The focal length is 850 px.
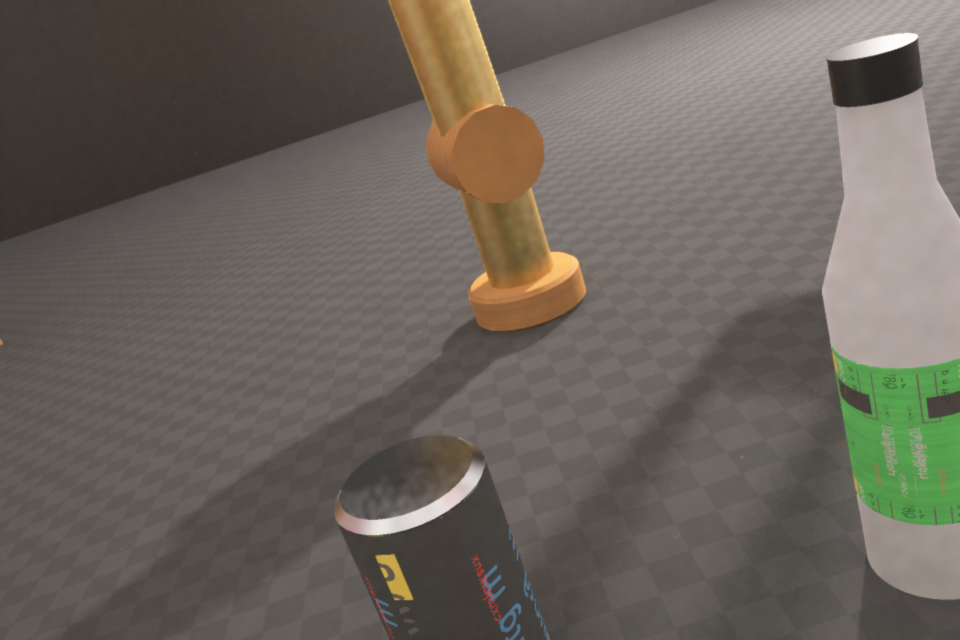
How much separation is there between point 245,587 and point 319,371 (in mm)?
317

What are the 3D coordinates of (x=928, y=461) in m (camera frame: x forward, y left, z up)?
(0.339, -0.178, -0.056)

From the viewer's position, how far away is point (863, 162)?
31.3 cm

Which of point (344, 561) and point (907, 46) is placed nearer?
point (907, 46)

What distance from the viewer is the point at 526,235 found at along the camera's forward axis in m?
0.756

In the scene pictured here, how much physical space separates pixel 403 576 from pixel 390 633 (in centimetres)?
4.2

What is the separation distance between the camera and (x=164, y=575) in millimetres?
577

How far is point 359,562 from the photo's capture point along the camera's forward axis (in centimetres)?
34.5

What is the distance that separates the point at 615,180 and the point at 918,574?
811mm

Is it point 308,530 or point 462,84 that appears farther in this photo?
point 462,84

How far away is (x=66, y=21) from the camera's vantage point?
2.425 m

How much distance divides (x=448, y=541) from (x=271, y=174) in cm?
193.9

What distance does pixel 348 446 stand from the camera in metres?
0.666

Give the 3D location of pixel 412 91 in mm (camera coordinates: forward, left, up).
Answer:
(2592, 205, 693)

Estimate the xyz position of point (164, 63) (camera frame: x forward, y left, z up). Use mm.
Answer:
(2490, 919, 747)

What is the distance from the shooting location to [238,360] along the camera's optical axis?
931 mm

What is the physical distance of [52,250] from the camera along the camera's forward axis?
211.4 cm

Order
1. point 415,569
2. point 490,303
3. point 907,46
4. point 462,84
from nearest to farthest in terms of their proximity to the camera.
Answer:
1. point 907,46
2. point 415,569
3. point 462,84
4. point 490,303

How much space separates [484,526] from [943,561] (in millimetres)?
194

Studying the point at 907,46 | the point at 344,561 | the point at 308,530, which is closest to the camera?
the point at 907,46

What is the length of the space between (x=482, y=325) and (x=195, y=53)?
80.61 inches

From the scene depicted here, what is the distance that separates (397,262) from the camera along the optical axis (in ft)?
3.567
